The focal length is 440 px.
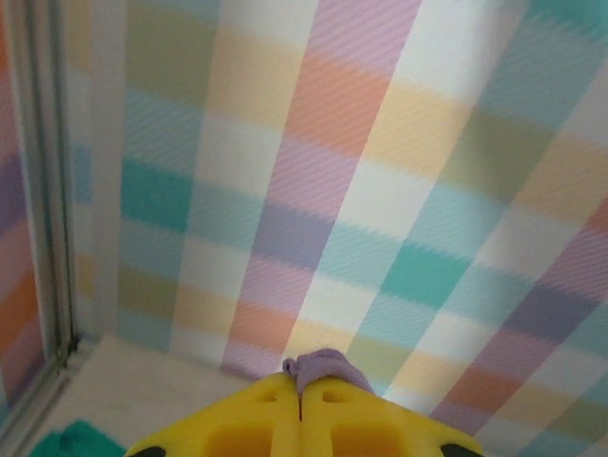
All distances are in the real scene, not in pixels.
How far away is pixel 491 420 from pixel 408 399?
141 millimetres

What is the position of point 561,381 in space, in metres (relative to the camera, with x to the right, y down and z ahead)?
(0.373, 0.221, 0.636)

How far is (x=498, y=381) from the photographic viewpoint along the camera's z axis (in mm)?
652

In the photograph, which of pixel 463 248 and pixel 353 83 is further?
pixel 463 248

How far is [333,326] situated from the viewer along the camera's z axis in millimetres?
627

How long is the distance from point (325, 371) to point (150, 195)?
493 mm

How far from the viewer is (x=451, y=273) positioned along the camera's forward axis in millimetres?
549

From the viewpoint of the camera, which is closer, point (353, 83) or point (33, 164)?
point (353, 83)

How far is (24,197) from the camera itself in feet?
1.648

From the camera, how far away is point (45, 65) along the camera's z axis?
430 millimetres

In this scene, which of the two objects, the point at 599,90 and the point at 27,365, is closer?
the point at 599,90

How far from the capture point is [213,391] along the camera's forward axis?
67.9 cm

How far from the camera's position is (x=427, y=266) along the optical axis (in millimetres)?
548

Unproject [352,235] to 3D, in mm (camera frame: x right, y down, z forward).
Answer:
(59, 8, 534)

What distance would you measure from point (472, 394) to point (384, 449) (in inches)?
27.06

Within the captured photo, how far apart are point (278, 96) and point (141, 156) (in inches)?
7.06

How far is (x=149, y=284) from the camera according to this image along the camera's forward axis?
2.048ft
